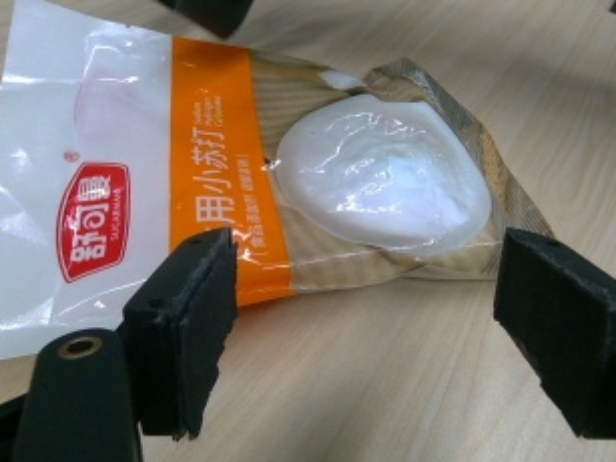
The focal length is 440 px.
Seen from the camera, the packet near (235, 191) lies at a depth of 0.157 meters.
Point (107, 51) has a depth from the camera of 0.193 meters.
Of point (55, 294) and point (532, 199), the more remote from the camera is point (532, 199).
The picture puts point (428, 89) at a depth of 0.210 meters.
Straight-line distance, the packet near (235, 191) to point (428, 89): 0.115 meters.
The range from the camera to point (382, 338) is 0.152 meters.
